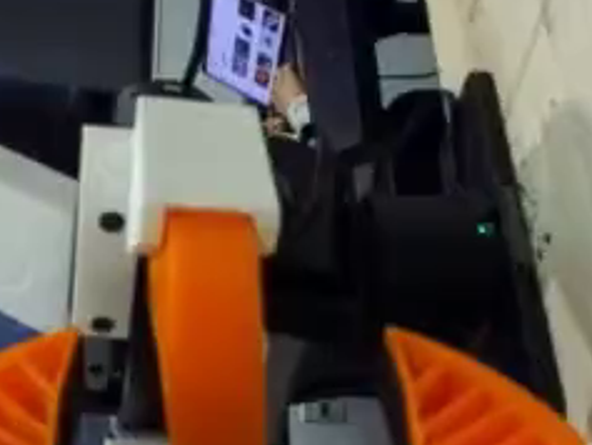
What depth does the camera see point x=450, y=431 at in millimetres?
141 millimetres or so.
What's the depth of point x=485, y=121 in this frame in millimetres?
Roughly 439 millimetres from the viewpoint.
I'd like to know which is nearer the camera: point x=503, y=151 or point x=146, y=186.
Point x=146, y=186 is closer to the camera.
